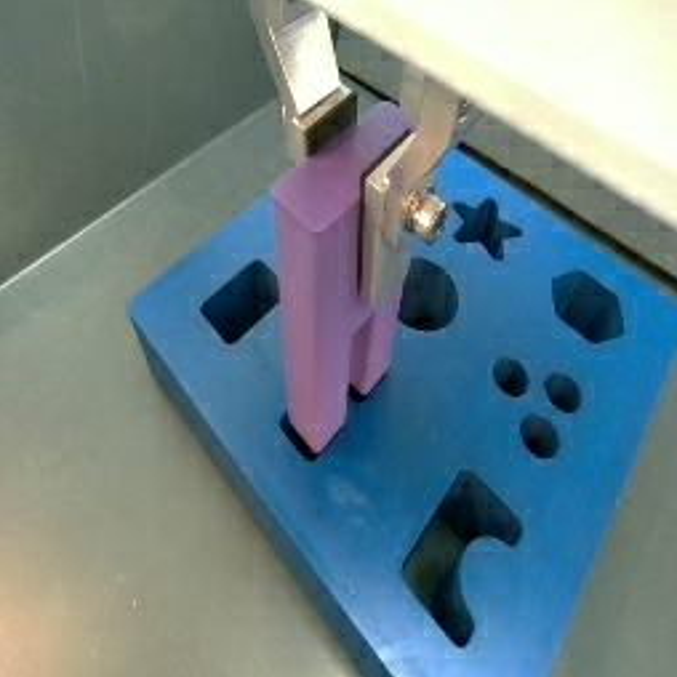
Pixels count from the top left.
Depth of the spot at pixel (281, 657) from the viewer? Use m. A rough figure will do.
around 0.19 meters

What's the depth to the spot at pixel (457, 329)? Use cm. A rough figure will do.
around 23 centimeters

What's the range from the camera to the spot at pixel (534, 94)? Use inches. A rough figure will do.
around 3 inches

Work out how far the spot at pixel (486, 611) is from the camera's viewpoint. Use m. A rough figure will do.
around 0.16 meters

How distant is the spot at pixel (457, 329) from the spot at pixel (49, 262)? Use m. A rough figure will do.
around 0.29 meters

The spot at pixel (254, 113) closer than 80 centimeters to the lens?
yes

